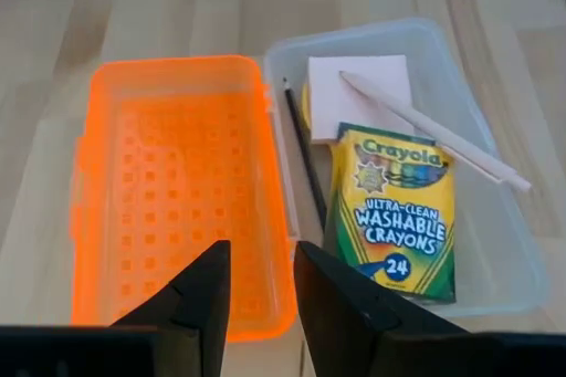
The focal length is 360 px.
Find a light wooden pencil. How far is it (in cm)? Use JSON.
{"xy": [438, 135], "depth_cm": 23.1}
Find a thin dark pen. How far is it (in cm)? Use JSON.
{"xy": [306, 160], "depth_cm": 27.2}
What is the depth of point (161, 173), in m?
0.284
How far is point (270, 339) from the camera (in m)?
0.236
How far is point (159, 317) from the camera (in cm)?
6.2
